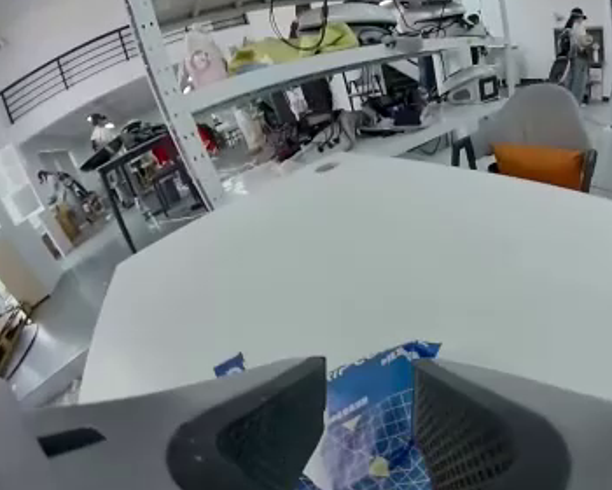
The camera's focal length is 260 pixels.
Which of the orange cushion at <539, 151> or the tabletop at <497, 247> is the shorter distance from the camera?
A. the orange cushion B. the tabletop
-> B
How far away does the spot at pixel <252, 357> sit from the point where this was shot?
A. 17.2 in B. 9.0 in C. 4.7 in D. 2.4 in
-> B
Please tell me the depth of the spot at pixel <572, 196> as seen from the camera.
A. 8.1 in B. 5.7 in C. 16.3 in D. 11.5 in
-> A
Distance, the spot at pixel <408, 0> to the orange cushion at <539, 151>?
A. 60.2 in B. 16.9 in C. 31.9 in
-> A
How much farther away does the spot at pixel <539, 62> sit than the spot at pixel <224, 69>?
A. 43.3 in B. 83.4 in C. 22.5 in D. 11.7 in
-> B
